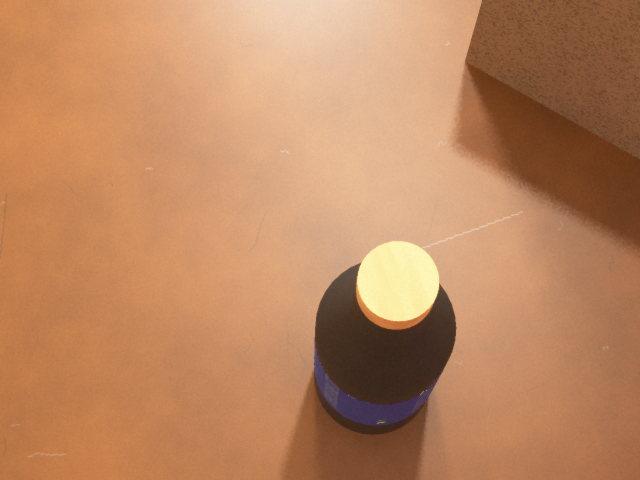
Q1. What's the camera's distance to the bottle at column 382, row 339?
Options: 23.7 inches | 16.0 inches | 35.0 inches | 51.7 inches
A1. 23.7 inches

Q2. How far back from the lens is the spot at column 481, row 23?
Options: 30.5 inches | 10.6 inches | 17.9 inches | 6.2 inches
A2. 30.5 inches

Q3. What is the direct line distance between the spot at column 481, row 23 and the spot at column 468, row 39?
Options: 2.4 inches | 3.6 inches
A3. 2.4 inches

